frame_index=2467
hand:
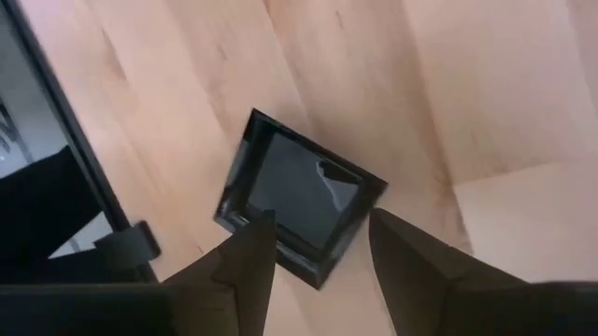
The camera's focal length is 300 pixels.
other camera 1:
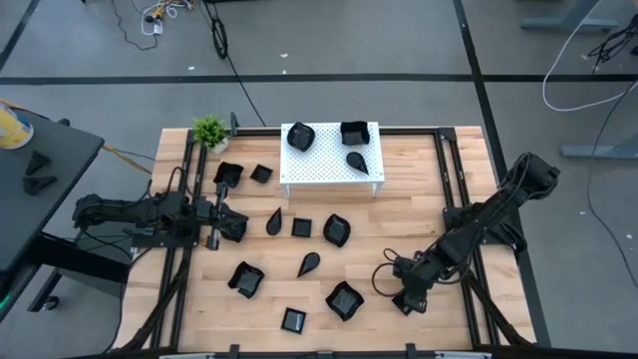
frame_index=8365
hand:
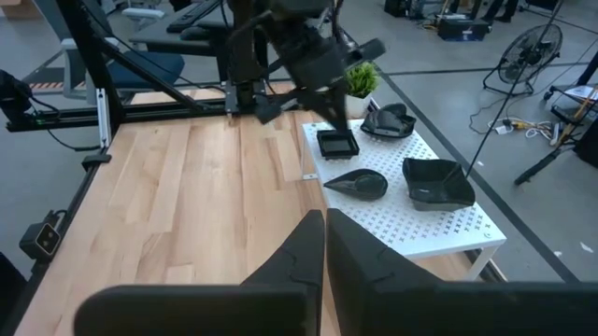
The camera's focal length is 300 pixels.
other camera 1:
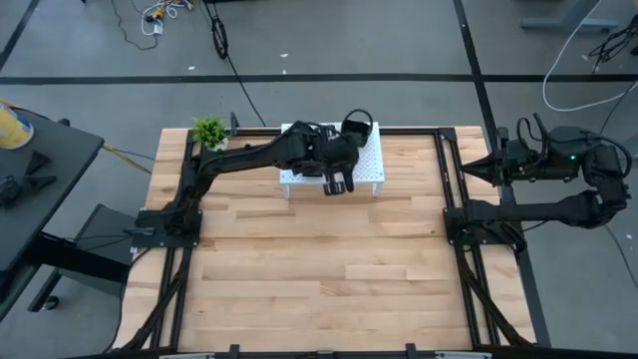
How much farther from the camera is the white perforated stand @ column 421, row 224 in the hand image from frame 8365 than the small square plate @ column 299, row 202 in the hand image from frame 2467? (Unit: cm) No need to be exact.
27 cm
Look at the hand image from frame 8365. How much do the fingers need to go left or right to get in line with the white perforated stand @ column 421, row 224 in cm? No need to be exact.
16 cm to the right
